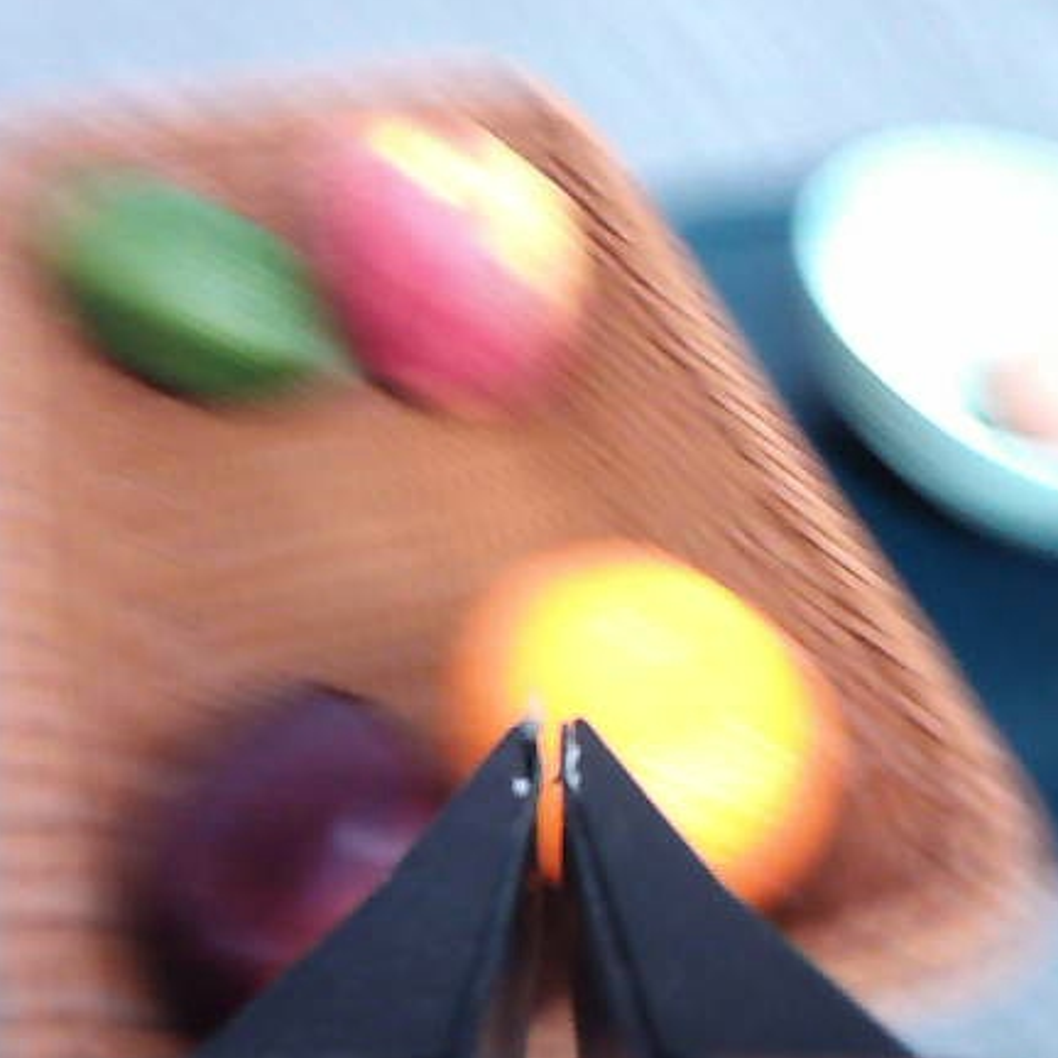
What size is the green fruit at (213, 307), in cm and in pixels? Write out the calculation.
True size ≈ 9.6 cm
Opposite edges: (45, 216), (329, 371)
Apparent size = sqrt((329 - 45)^2 + (371 - 216)^2) = 324 px
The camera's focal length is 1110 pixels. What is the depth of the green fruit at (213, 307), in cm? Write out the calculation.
Depth = focal length * true size / apparent size = 1110 * 9.6 / 324 = 32.9 cm
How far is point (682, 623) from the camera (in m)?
0.239
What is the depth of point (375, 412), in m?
0.355
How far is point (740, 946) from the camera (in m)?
0.080
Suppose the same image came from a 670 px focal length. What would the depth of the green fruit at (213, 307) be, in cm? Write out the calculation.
Depth = focal length * true size / apparent size = 670 * 9.6 / 324 = 19.9 cm
